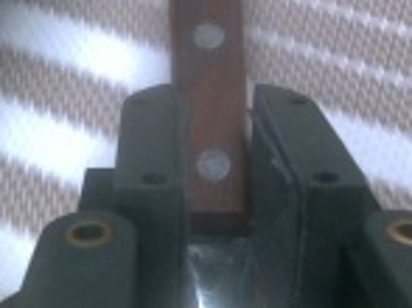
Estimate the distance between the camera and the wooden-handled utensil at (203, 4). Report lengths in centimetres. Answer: 10.1 cm
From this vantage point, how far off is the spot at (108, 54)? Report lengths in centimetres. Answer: 12.3 cm
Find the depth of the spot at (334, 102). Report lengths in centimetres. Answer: 12.0 cm
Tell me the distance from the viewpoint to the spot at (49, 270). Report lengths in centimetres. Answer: 6.4 cm
